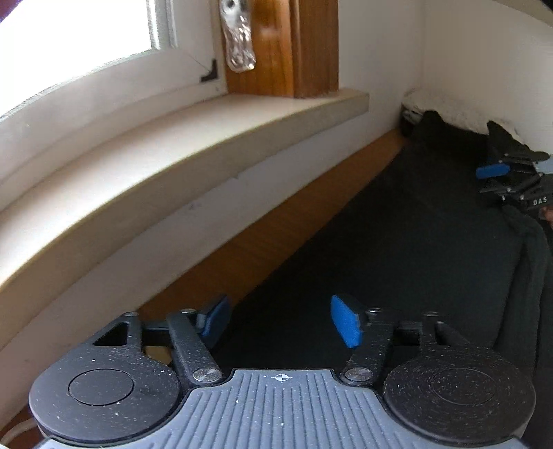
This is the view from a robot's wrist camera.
What's the distance to the point at (297, 247) from the camera position? In cm, please. 23.7 centimeters
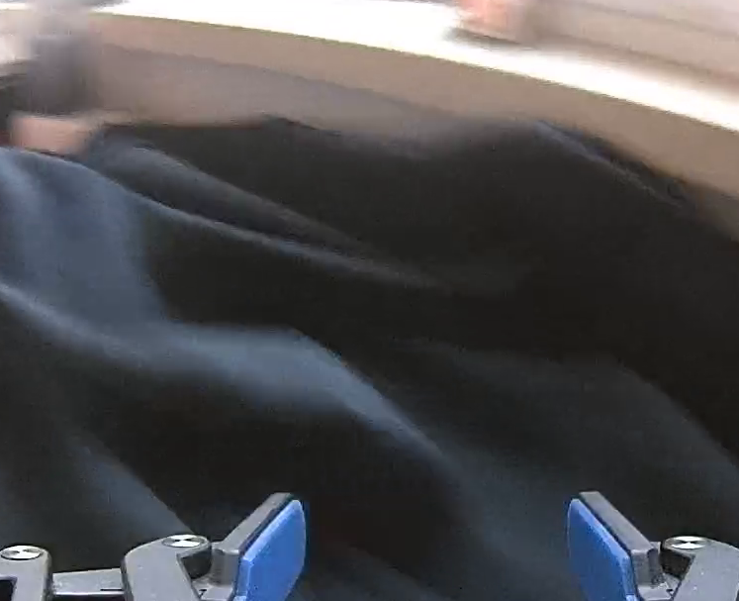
What's the distance to the point at (656, 119) from the camera position? In cm, please. 26.8 centimeters
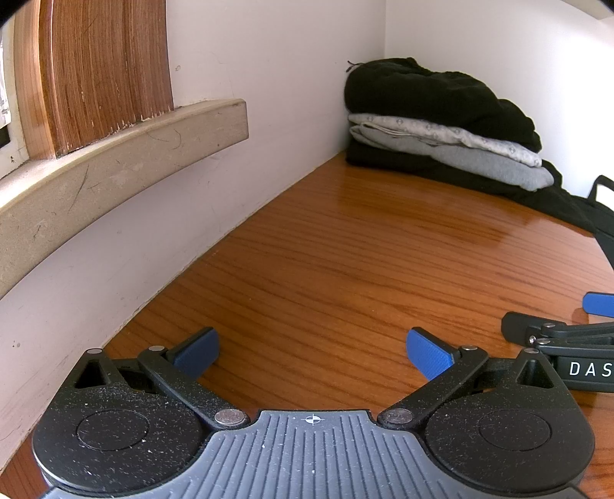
What's the distance to the point at (262, 114) from the camera position? In cm, please. 25.6 centimeters
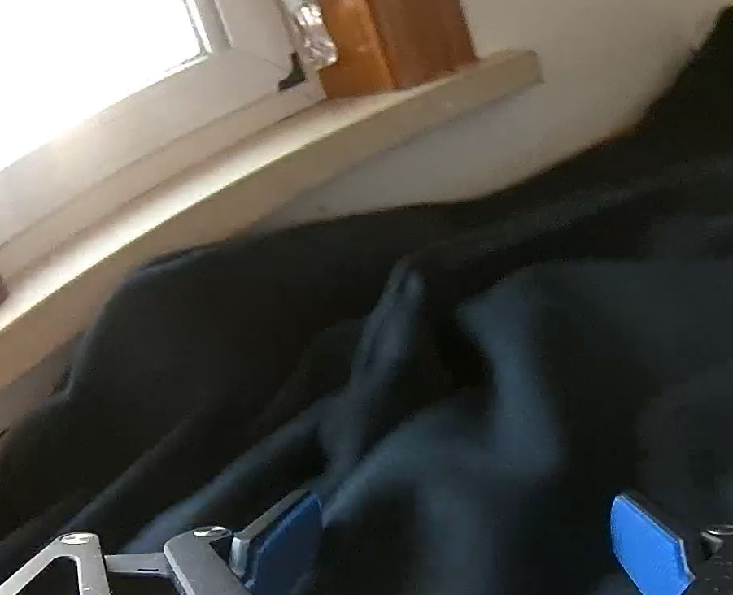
What's the distance to the point at (52, 188) from the camera position? In cm, please. 38.4 centimeters
